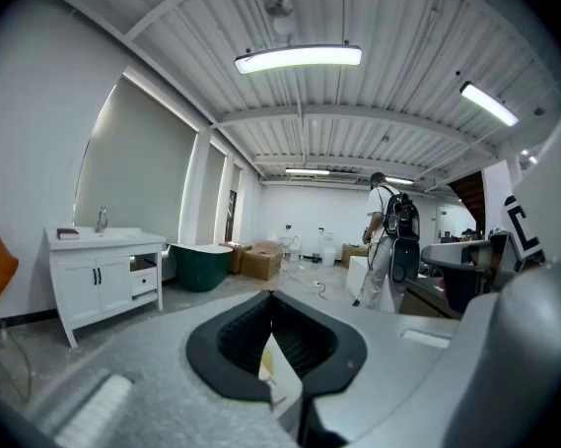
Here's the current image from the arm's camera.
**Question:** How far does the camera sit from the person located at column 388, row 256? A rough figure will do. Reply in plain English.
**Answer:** About 1.1 meters from the camera.

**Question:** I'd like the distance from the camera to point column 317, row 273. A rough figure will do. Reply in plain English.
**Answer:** Maybe 3.1 meters.

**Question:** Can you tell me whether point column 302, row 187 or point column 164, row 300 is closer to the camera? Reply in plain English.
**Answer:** That's point column 164, row 300.

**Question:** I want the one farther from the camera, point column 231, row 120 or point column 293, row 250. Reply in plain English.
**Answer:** Point column 293, row 250 is more distant.

